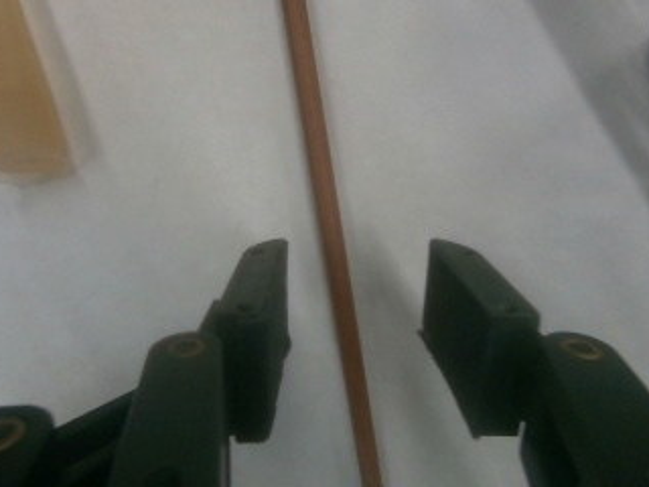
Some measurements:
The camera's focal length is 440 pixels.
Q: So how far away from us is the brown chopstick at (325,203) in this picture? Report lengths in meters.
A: 0.129m.
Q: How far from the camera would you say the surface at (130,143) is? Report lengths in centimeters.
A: 13.0cm.
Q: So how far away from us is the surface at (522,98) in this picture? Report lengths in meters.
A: 0.132m.
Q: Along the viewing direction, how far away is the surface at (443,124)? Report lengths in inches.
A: 5.2in.
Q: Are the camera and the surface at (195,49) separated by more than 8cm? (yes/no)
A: Yes.
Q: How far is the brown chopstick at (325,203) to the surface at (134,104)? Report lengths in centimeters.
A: 6.4cm.
